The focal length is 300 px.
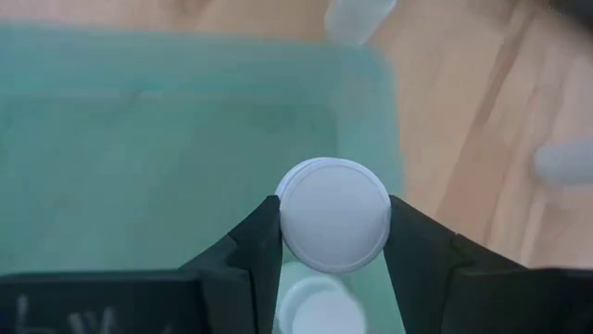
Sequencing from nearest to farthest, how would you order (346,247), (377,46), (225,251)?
(225,251)
(346,247)
(377,46)

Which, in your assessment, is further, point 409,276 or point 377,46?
point 377,46

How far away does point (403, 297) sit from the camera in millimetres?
78

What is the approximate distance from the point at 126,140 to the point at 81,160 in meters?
0.029

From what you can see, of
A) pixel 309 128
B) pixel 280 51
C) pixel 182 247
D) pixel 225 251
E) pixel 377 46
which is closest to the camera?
pixel 225 251

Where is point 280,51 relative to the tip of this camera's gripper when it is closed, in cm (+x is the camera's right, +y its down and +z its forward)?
(-1.9, -8.3, 5.8)

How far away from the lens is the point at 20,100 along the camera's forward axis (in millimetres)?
191

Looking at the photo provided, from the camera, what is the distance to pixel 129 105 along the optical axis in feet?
0.672

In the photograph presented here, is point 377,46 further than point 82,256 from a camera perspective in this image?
Yes

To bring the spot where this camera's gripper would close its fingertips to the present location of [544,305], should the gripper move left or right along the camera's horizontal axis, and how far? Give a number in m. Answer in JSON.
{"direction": "right", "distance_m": 0.022}

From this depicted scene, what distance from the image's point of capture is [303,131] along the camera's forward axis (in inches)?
9.00

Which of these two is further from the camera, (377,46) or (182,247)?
(377,46)

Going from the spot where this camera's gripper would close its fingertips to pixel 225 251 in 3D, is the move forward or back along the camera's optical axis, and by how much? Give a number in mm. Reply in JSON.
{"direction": "back", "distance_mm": 41}

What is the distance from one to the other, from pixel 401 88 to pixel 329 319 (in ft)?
0.634

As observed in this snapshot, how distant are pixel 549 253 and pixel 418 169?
14.3 centimetres

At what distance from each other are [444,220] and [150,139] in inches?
9.07

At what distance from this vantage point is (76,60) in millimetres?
164

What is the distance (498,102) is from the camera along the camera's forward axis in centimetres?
27.5

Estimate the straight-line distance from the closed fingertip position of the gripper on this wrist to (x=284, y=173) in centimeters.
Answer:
11.4

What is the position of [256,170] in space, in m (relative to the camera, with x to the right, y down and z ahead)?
(-0.028, 0.002, 0.216)

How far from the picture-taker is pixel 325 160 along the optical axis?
9.9cm

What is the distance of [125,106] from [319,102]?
0.137 meters

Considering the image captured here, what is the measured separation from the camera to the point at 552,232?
0.266 meters

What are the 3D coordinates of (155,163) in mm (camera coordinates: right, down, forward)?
(-94, -3, 202)

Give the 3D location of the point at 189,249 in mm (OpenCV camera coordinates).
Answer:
(-70, 53, 199)

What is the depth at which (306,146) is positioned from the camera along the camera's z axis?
0.746ft

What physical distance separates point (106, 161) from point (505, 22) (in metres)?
0.369
